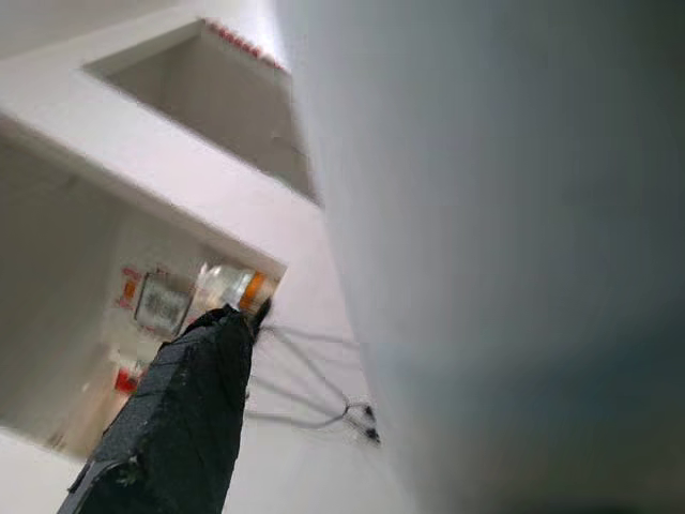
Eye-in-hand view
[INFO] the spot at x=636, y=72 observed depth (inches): 3.5
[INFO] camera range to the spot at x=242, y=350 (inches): 3.7
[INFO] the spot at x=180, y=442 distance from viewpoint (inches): 2.6
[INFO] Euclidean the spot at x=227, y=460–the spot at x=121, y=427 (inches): 0.8
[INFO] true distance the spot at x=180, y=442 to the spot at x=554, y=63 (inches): 4.0
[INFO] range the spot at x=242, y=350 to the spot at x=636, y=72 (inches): 4.0
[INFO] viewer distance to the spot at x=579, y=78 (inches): 3.6
